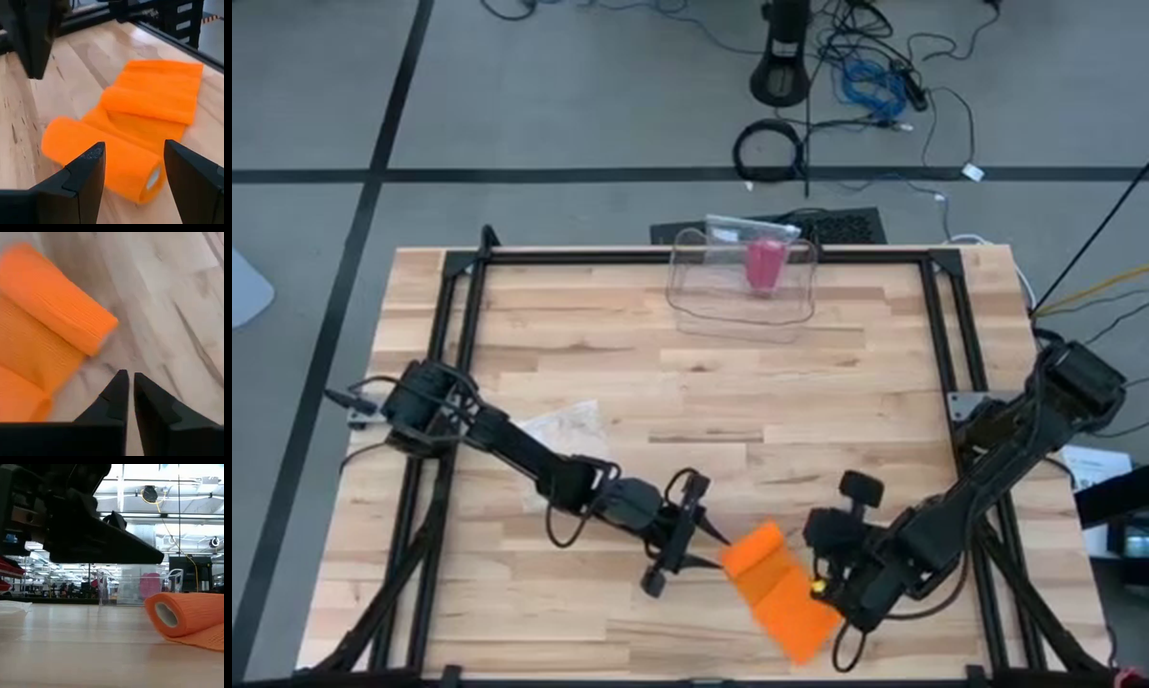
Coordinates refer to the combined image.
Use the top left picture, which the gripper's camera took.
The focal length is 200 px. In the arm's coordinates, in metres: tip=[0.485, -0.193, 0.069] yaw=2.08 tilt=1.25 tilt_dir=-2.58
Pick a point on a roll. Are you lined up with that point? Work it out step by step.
Roll: pixel (127, 164)
Where the gripper would land if lowered vertically: (144, 186)
Error right in the picture ≈ -0.010 m
Error up in the picture ≈ 0.015 m
Picture right, in the arm's axes = (cos(yaw), sin(yaw)) = (cos(2.08), sin(2.08)) = (-0.487, 0.873)
Picture up, in the arm's axes = (-sin(yaw), cos(yaw)) = (-0.873, -0.487)
Move = error right × picture right + error up × picture up = -0.010 × (-0.487, 0.873) + 0.015 × (-0.873, -0.487) = (-0.008, -0.016) m
Goal = tip + move = (0.485, -0.193) + (-0.008, -0.016) = (0.477, -0.209) m
Length of the move = √((-0.008)² + (-0.016)²) = 0.018 m
Lined up (within 0.02 m)? 0.018 < 0.02, so yes
